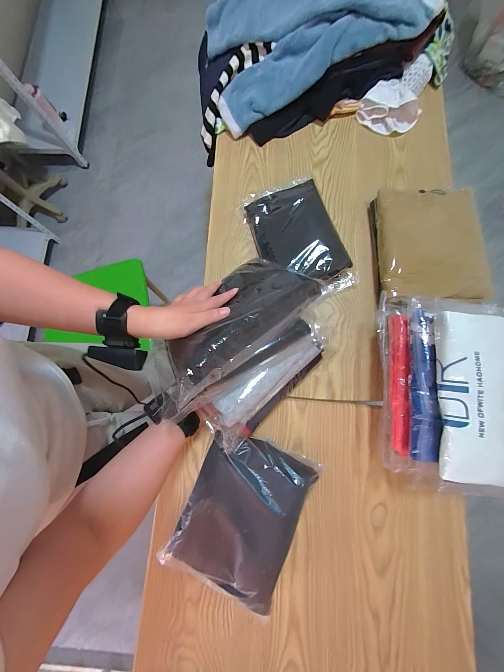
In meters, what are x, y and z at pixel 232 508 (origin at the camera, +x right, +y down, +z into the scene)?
(-0.033, 0.288, 0.385)

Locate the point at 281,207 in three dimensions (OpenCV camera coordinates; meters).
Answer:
(0.068, -0.287, 0.518)

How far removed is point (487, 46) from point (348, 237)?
218.7 cm

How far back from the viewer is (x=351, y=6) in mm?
528

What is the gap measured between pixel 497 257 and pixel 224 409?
6.278 feet

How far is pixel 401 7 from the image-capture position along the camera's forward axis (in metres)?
0.512

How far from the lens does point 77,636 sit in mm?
1071

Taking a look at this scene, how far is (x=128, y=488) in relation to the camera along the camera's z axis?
0.302m

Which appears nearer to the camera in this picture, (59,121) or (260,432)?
(260,432)

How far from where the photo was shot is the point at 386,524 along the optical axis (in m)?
0.436

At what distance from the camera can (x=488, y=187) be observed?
1422 millimetres

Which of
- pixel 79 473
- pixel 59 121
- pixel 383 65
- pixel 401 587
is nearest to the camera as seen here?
pixel 79 473

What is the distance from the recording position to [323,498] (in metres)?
0.443

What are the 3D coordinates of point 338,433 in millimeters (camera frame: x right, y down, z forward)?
(176, 198, 463)

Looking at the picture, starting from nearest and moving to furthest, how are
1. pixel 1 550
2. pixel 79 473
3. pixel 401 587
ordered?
pixel 1 550 < pixel 79 473 < pixel 401 587

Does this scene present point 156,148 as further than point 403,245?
Yes

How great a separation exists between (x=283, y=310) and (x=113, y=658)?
1733 millimetres

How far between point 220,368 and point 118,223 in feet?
5.426

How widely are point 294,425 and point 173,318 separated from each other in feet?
1.068

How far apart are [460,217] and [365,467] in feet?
1.835

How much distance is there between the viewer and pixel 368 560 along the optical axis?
0.422m

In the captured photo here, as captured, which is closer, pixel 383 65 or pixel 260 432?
pixel 260 432

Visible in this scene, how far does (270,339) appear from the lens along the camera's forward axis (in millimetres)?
343
